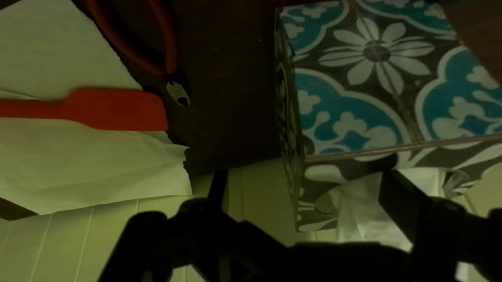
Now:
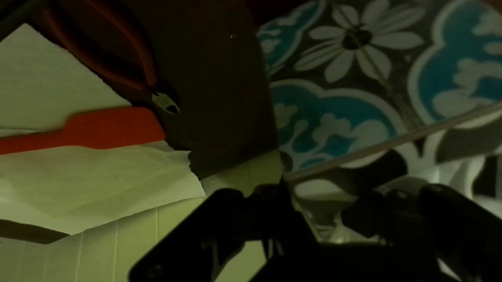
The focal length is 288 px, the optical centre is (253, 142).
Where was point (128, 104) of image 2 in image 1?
[139, 88]
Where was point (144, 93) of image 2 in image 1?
[159, 80]
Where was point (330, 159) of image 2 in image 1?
moved
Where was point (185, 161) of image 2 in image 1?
[180, 157]
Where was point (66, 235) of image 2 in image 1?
[35, 214]
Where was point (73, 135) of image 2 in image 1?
[73, 110]
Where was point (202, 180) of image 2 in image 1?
[192, 178]
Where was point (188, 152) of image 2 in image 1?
[186, 148]
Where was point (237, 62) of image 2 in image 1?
[259, 66]
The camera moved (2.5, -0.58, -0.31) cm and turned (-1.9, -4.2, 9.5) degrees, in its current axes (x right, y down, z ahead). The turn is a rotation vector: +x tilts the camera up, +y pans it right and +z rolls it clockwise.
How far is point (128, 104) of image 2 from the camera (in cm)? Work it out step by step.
Match in image 1: (139, 88)
Lens distortion: small
Without the rotation = (139, 88) rotated by (1.9, 4.2, -9.5) degrees = (154, 97)
Disparity in x = 154 - 128 = 26 px
Pixels from centre = 154 - 253 = -99 px
Depth = (focal length × move right - pixels from centre × move ahead) / disparity = (288 × 2.5 - (-99) × (-0.31)) / 26 = (720 - 30.69) / 26 = 689.31 / 26 = 26.5 cm
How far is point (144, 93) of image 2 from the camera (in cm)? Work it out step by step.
Match in image 1: (159, 80)
Lens distortion: small
Without the rotation = (159, 80) rotated by (1.9, 4.2, -9.5) degrees = (172, 86)
Disparity in x = 172 - 144 = 28 px
Pixels from centre = 172 - 253 = -81 px
Depth = (focal length × move right - pixels from centre × move ahead) / disparity = (288 × 2.5 - (-81) × (-0.31)) / 28 = (720 - 25.11) / 28 = 694.89 / 28 = 24.8 cm
